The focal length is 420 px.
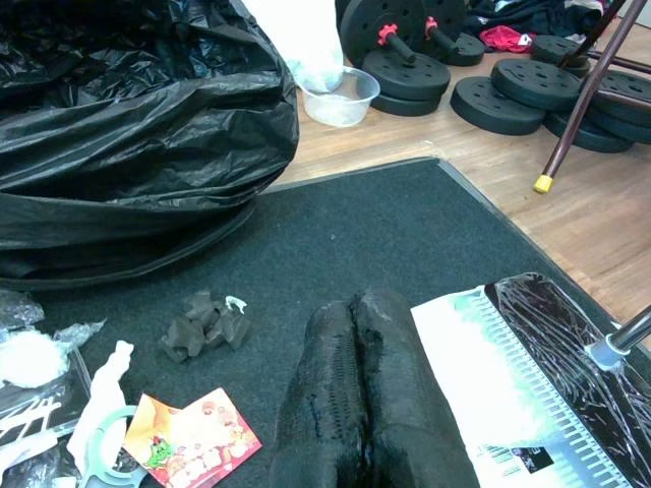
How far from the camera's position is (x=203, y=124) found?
0.45 meters

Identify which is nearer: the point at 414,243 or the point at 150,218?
the point at 150,218

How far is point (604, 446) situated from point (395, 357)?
1.338 feet

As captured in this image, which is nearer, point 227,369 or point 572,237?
point 227,369

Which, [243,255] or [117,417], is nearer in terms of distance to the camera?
[117,417]

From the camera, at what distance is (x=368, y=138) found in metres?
0.83

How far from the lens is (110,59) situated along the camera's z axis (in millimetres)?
622

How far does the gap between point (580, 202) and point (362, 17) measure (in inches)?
23.64

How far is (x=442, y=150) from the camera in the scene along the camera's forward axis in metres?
0.83

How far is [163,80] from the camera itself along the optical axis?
64.6 cm

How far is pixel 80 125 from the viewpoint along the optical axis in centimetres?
37.6

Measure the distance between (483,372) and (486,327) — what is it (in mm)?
50

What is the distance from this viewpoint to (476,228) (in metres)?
0.66

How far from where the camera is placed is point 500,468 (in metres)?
0.39

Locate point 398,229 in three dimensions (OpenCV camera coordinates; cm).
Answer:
(10.4, -2.3, 63.5)

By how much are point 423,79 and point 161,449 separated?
32.70 inches

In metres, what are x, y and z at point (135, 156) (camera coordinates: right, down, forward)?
(-0.193, -0.088, 0.409)
